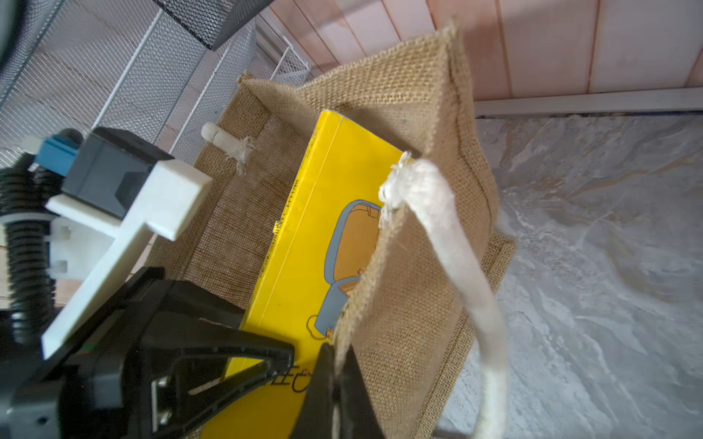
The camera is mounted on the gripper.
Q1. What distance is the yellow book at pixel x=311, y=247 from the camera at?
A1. Estimated at 13.2 centimetres.

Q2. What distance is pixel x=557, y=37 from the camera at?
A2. Estimated at 24.1 centimetres.

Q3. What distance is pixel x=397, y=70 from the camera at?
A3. Estimated at 10.3 centimetres.

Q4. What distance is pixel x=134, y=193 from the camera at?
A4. Estimated at 10.3 centimetres.

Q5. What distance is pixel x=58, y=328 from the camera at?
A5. Estimated at 9.9 centimetres.

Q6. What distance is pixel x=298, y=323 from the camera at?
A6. Estimated at 13.5 centimetres.

